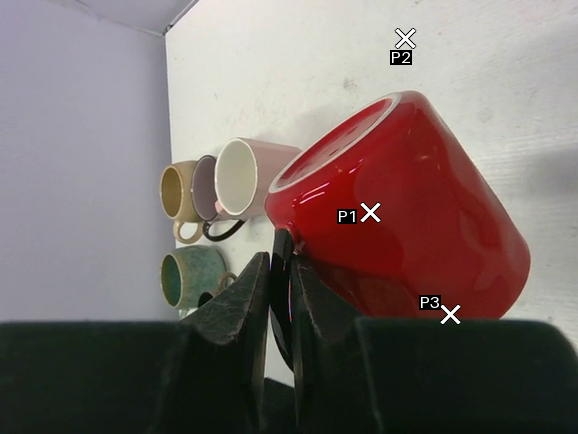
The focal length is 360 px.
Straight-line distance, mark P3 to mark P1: 50 millimeters.
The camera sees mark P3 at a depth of 130 millimeters.
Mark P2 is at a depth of 346 millimeters.
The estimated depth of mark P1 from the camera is 121 millimeters.
